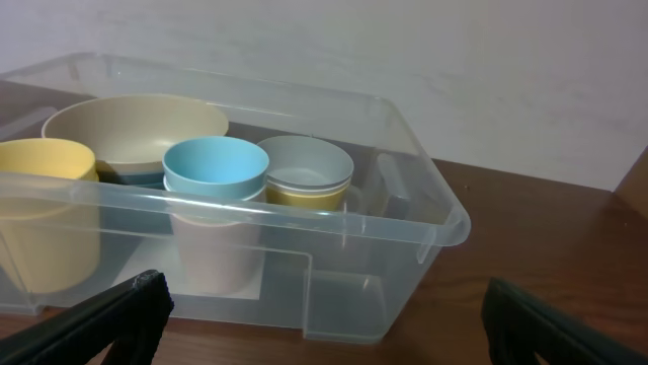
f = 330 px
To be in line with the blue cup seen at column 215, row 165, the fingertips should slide 3.4 in to the left.
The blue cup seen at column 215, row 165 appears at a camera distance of 10.5 in.
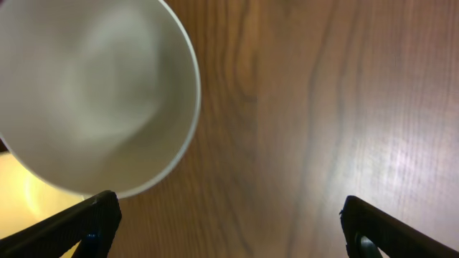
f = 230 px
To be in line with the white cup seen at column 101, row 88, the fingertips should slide 5.0 in to the left.
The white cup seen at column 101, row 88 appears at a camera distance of 9.2 in.
